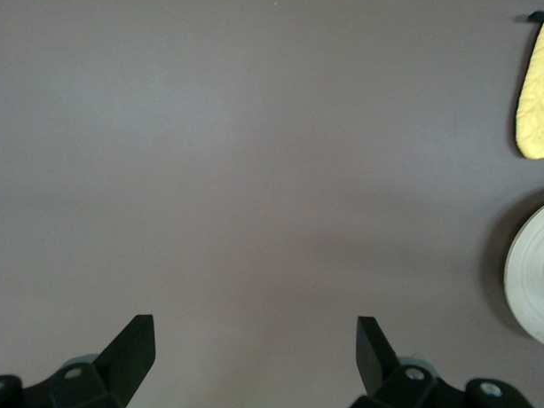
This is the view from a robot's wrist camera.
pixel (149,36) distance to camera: 57.3 cm
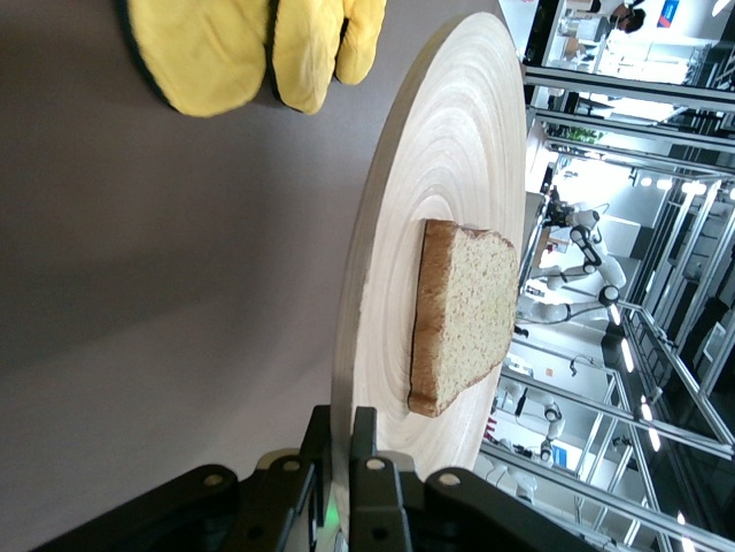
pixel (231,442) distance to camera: 37.3 cm
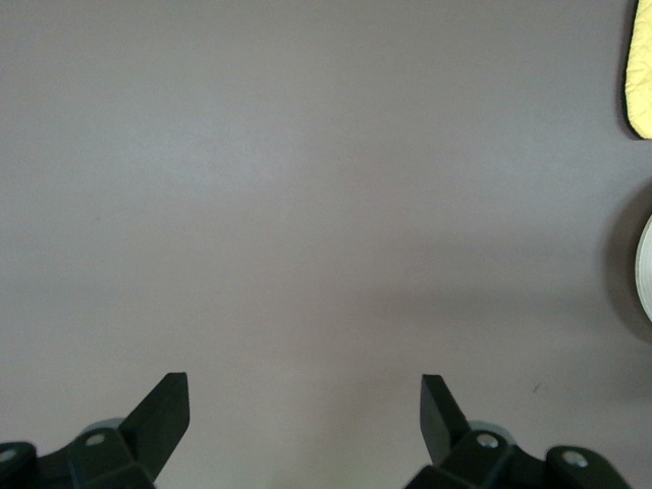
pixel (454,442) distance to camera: 11.4 cm
